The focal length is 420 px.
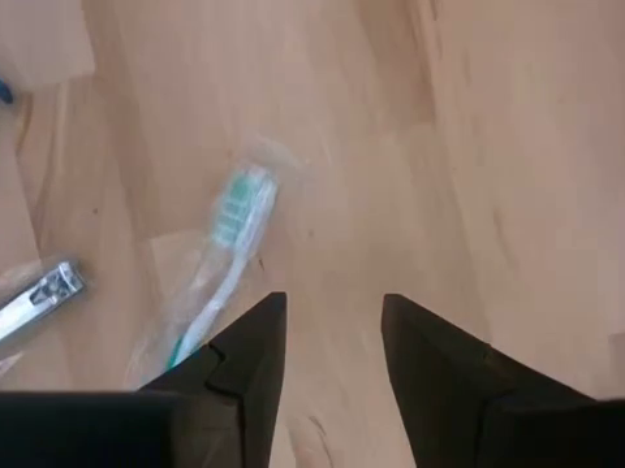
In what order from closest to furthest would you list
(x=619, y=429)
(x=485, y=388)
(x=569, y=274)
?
1. (x=619, y=429)
2. (x=485, y=388)
3. (x=569, y=274)

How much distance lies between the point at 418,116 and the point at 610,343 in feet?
0.405

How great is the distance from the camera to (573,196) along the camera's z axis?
17.7 cm

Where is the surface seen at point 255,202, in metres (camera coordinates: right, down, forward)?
(-0.023, -0.013, 0.172)

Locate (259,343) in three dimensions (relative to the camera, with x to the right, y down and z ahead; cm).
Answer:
(-0.9, 1.9, 7.4)

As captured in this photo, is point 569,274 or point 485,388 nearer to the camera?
point 485,388

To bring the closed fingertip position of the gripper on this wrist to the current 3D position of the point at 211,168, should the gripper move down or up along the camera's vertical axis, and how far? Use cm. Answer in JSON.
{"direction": "up", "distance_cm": 4.8}

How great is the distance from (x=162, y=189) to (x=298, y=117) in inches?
2.66

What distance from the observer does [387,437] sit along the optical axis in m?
0.180

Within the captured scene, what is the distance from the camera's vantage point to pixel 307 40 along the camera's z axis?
18.2 centimetres

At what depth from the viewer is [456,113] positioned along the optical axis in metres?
0.179

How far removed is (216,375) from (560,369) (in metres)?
0.167

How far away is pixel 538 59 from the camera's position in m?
0.178

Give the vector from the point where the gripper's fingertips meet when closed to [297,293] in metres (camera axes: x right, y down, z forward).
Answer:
(-0.015, 0.006, 0.073)

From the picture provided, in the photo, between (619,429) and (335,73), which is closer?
(619,429)

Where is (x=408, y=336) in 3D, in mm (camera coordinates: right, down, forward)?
(19, 21, 86)

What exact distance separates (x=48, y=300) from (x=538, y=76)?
0.758 ft

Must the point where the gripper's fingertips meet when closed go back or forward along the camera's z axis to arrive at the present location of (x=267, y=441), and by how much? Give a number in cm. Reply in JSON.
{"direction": "back", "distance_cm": 2.6}

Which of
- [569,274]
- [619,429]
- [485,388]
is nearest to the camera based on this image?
[619,429]

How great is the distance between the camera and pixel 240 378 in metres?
0.062

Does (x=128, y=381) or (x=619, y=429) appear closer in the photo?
(x=619, y=429)

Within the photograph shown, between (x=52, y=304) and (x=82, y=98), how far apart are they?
93mm

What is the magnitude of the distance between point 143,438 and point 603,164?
0.659 feet

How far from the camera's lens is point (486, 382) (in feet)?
0.206

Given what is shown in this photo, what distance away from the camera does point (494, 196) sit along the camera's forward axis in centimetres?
17.8

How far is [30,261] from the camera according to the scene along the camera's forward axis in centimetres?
18.8

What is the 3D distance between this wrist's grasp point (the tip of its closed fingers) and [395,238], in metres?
0.078
